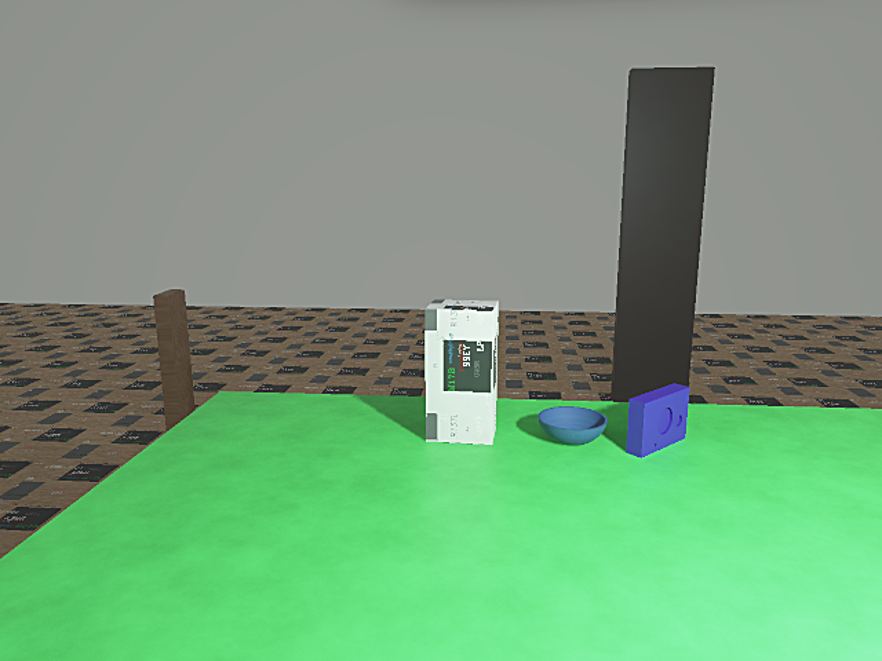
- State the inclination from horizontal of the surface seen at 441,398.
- 90 degrees
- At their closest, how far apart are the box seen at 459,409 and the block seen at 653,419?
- 17.3 cm
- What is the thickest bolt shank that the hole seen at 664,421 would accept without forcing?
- 3.7 cm
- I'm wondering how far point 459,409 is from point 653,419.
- 24.9 cm
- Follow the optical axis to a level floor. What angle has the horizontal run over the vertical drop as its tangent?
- 77 degrees
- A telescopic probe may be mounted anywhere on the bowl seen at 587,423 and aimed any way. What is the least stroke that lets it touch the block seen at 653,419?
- 3.0 cm
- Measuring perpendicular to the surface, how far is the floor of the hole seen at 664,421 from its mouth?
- 0.4 cm
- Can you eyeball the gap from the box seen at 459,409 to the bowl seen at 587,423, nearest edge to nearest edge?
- 5.8 cm
